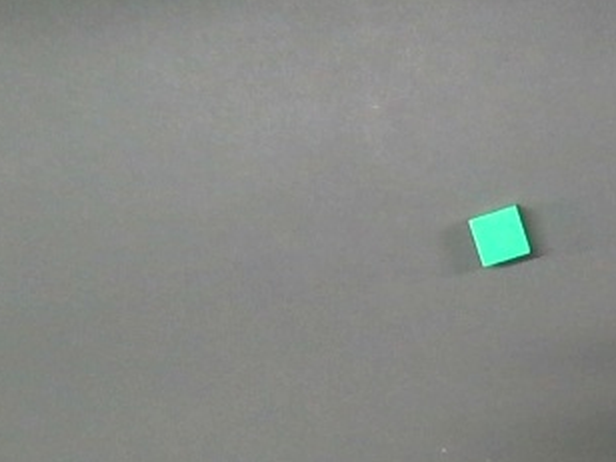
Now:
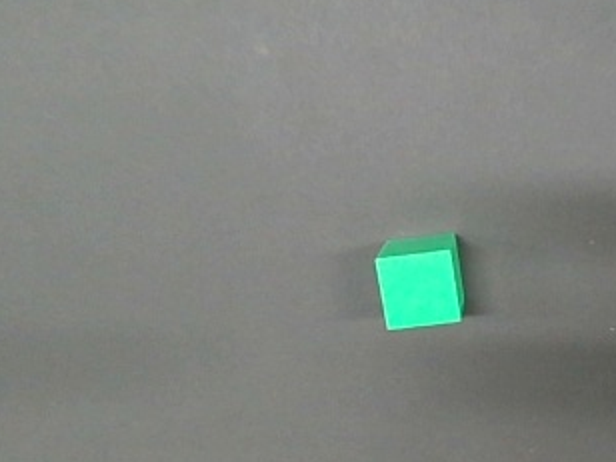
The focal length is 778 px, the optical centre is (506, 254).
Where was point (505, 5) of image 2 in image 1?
[522, 50]
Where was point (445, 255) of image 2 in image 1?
[512, 209]
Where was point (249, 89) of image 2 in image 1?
[370, 132]
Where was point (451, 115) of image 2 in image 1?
[500, 125]
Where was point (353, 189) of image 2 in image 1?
[445, 184]
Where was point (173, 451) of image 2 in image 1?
[348, 388]
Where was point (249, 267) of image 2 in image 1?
[384, 249]
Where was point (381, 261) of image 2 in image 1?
[472, 221]
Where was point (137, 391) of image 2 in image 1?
[320, 349]
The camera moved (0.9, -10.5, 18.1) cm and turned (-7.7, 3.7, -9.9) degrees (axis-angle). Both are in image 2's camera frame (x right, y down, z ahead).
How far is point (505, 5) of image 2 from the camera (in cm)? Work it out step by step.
Same point in image 1: (522, 50)
Lens distortion: small
With the camera's turn undone = (522, 50) rotated by (7.7, -3.7, 9.9) degrees = (517, -64)
Parallax in y = -64 − 5 = -69 px
Pixels from centre = -64 − 254 = -318 px
Depth = (focal length × move down − pixels from centre × move ahead) / parallax = (778 × (-10.5) − (-318) × 18.1) / (-69) = (-8169 − (-5755.8)) / (-69) = -2413.2 / (-69) = 35.0 cm
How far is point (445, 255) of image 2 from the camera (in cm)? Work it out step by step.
Same point in image 1: (512, 209)
Lens distortion: small
With the camera's turn undone = (512, 209) rotated by (7.7, -3.7, 9.9) degrees = (478, 100)
Parallax in y = 100 − 255 = -155 px
Pixels from centre = 100 − 254 = -154 px
Depth = (focal length × move down − pixels from centre × move ahead) / parallax = (778 × (-10.5) − (-154) × 18.1) / (-155) = (-8169 − (-2787.4)) / (-155) = -5381.6 / (-155) = 34.7 cm
